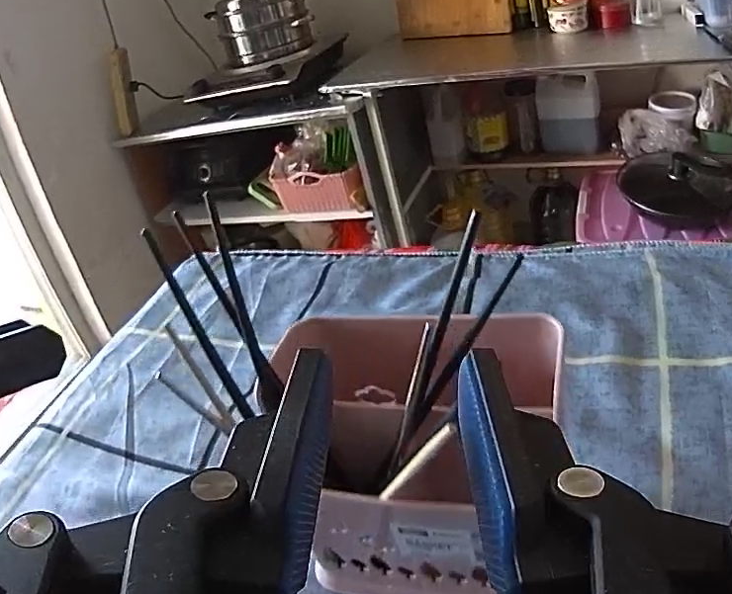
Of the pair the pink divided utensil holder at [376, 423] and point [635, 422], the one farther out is point [635, 422].
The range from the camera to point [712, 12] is 1083 millimetres.
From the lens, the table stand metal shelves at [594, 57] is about 1089 millimetres away.
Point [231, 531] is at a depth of 79 millimetres.
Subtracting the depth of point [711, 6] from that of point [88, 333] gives 543 millimetres.
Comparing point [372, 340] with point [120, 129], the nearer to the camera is point [372, 340].
